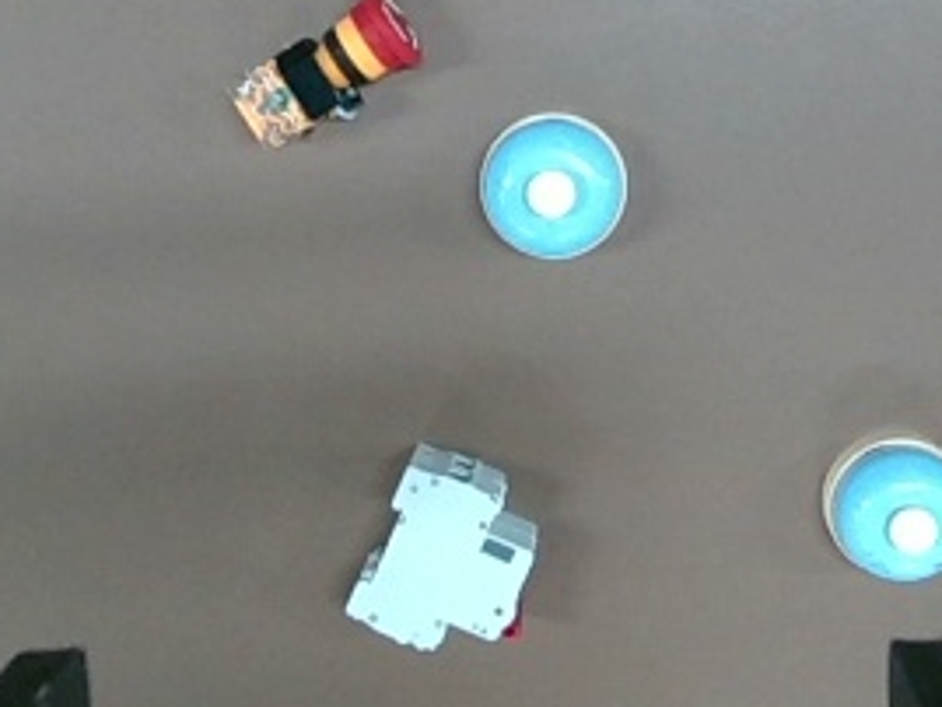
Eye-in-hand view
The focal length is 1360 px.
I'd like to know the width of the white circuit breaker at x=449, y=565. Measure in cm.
6.0 cm
